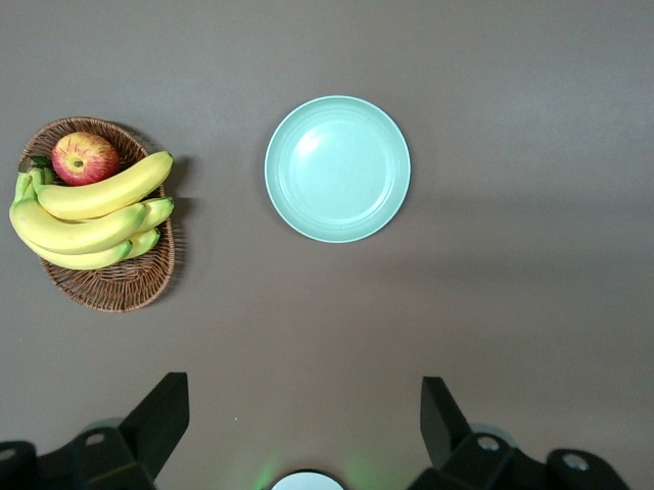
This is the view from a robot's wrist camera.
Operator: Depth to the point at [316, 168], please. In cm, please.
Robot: 55.9 cm
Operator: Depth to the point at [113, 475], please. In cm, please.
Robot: 8.4 cm
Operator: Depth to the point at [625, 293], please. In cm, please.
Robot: 59.5 cm
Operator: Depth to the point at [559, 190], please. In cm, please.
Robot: 56.2 cm
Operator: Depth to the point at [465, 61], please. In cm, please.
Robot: 52.5 cm
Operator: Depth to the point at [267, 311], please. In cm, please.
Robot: 61.6 cm
